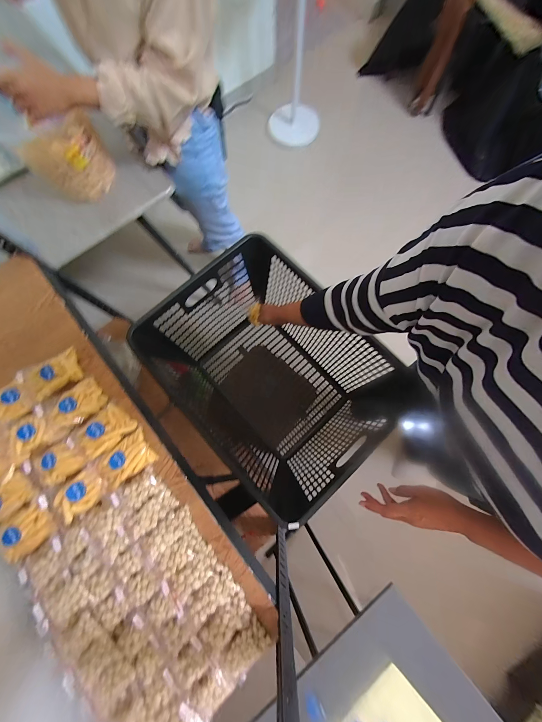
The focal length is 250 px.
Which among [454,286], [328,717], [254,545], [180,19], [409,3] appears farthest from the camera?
[409,3]

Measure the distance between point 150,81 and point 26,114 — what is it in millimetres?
248

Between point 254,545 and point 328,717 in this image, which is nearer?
point 328,717

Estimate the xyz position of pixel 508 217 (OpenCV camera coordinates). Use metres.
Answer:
(0.169, -0.103, 0.178)

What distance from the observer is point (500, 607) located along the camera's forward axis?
3.842ft

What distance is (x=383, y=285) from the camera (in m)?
0.313

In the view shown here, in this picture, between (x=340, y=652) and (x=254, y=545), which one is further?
(x=254, y=545)

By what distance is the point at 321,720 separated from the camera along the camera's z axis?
0.338 meters

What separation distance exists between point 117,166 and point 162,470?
74.8 centimetres

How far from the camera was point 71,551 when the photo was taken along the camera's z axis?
399 mm

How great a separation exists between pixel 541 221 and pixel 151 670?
688mm

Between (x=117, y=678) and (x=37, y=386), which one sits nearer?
(x=117, y=678)

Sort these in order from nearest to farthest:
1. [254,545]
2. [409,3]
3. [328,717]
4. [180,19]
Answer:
[328,717]
[180,19]
[254,545]
[409,3]

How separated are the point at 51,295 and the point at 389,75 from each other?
2317mm

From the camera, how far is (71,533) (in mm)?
407

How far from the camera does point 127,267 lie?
4.235ft

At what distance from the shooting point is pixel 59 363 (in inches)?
18.28

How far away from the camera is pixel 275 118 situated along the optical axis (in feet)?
4.788

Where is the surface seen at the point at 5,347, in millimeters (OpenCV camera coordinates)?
(-523, -27, 489)

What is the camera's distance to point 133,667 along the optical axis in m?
0.364

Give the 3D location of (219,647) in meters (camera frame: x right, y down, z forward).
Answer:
(-0.075, 0.417, 0.362)

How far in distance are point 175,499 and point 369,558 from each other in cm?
143.7

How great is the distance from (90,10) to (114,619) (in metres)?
1.032
